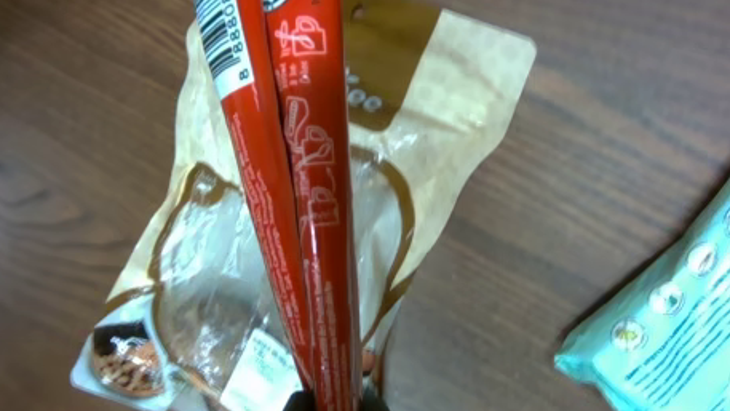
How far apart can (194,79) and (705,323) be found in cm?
24.1

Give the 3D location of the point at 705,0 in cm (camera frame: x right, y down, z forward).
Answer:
(13.3, -8.0, 21.1)

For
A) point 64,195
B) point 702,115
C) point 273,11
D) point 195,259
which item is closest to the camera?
point 273,11

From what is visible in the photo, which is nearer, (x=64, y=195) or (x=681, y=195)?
(x=681, y=195)

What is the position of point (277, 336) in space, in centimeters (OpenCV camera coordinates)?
(-4.0, 5.9, 23.1)

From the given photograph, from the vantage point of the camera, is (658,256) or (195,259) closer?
(658,256)

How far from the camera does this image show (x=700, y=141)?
212 millimetres

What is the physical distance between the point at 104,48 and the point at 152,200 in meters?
0.09

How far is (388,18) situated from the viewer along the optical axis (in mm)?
233

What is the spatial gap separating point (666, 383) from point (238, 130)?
0.634ft

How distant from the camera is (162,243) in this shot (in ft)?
0.83

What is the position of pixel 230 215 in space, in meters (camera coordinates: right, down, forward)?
(-0.065, 0.005, 0.246)

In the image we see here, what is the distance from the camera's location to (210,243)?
24.8 cm

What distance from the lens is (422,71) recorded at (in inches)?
8.79

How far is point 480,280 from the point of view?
23.5cm

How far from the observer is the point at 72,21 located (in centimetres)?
28.3

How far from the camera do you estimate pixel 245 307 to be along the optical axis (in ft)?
0.78

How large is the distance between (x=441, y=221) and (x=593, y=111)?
0.08 m

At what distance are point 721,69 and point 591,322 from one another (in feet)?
0.36

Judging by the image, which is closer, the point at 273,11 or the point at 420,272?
the point at 273,11

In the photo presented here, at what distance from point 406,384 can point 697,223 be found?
140 millimetres

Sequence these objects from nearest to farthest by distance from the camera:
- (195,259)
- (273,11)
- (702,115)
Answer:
(273,11) → (702,115) → (195,259)

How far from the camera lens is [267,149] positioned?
0.07m
